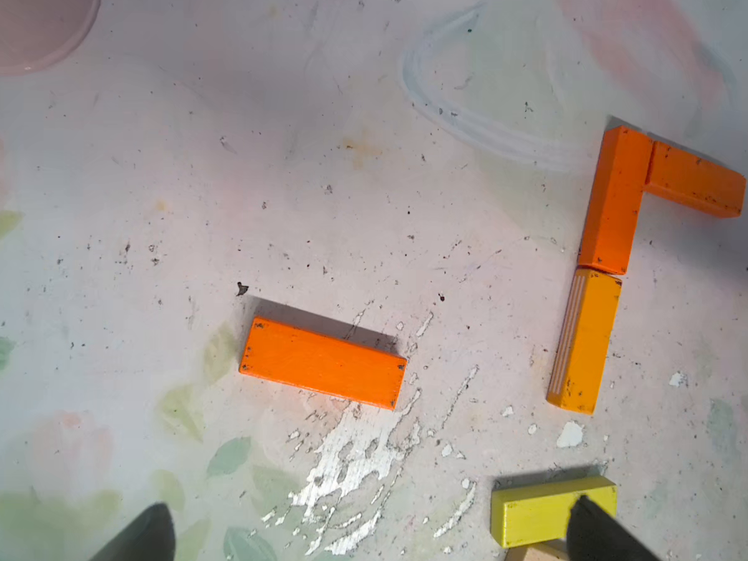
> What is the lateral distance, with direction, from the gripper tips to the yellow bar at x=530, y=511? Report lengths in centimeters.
right by 10.3 cm
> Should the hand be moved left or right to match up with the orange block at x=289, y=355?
left
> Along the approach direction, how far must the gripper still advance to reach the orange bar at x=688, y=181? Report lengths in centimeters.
22.5 cm
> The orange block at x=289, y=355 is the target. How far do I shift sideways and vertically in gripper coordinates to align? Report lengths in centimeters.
left by 4.2 cm and down by 5.0 cm
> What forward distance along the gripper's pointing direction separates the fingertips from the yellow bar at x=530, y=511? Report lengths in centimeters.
11.2 cm
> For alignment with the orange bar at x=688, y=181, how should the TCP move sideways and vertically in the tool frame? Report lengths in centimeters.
right by 22.3 cm and up by 0.9 cm
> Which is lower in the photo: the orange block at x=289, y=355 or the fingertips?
the fingertips
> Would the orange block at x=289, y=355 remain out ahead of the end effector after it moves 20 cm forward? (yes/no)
no
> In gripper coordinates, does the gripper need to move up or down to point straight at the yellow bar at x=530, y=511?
down
